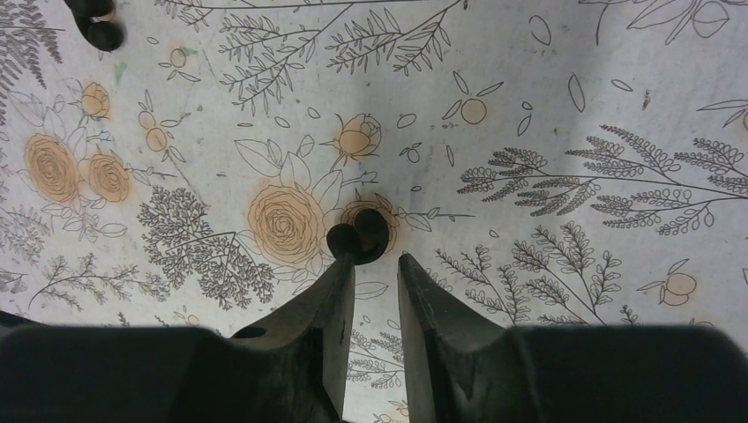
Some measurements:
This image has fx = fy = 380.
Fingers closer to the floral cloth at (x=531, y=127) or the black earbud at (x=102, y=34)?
I'd say the floral cloth.
